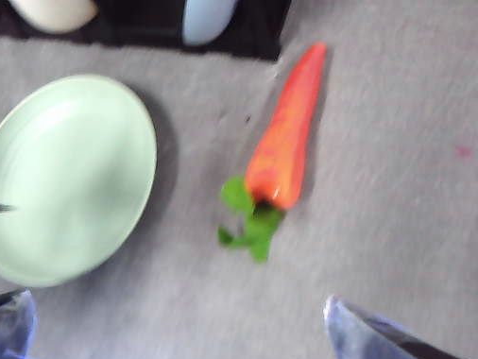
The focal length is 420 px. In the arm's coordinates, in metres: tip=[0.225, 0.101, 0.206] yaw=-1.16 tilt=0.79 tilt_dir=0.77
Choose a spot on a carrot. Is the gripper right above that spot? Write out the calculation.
Carrot: at (275, 170)
Spot straight below the gripper: (271, 351)
Offset right in the image ~ 0.017 m
Offset up in the image ~ 0.121 m
Image right, in the arm's axes = (cos(yaw), sin(yaw)) = (cos(-1.16), sin(-1.16)) = (0.399, -0.917)
Image up, in the arm's axes = (-sin(yaw), cos(yaw)) = (0.917, 0.399)
Move = offset right * image right + offset up * image up = 0.017 * (0.399, -0.917) + 0.121 * (0.917, 0.399) = (0.118, 0.033) m
New position = tip + move = (0.225, 0.101) + (0.118, 0.033) = (0.343, 0.134) m
Distance to move = sqrt(0.118**2 + 0.033**2) = 0.123 m
Lined up (within 0.02 m)? 0.123 >= 0.02, so no
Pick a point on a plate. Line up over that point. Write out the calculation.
Plate: at (69, 158)
Spot straight below the gripper: (271, 351)
Offset right in the image ~ -0.190 m
Offset up in the image ~ 0.191 m
Image right, in the arm's axes = (cos(yaw), sin(yaw)) = (cos(-1.16), sin(-1.16)) = (0.399, -0.917)
Image up, in the arm's axes = (-sin(yaw), cos(yaw)) = (0.917, 0.399)
Move = offset right * image right + offset up * image up = -0.190 * (0.399, -0.917) + 0.191 * (0.917, 0.399) = (0.099, 0.250) m
New position = tip + move = (0.225, 0.101) + (0.099, 0.250) = (0.324, 0.351) m
Distance to move = sqrt(0.099**2 + 0.250**2) = 0.269 m
Lined up already (within 0.02 m)? 0.269 >= 0.02, so no
